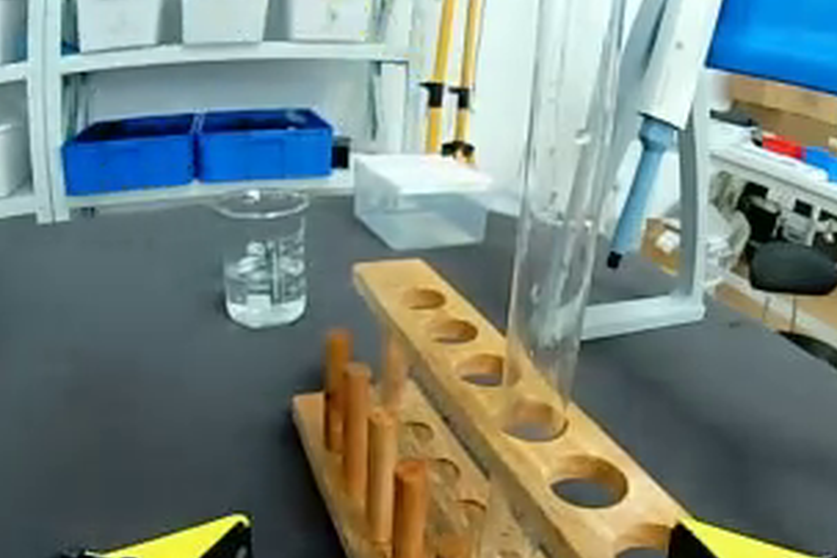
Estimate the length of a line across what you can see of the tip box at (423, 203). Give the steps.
True span ≈ 14.1 cm
Edges: (354, 203), (490, 203)
Span in the image = 490 - 354 = 136 px
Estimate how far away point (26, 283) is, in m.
0.414
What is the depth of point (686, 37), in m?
0.277
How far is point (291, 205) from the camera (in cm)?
38.5
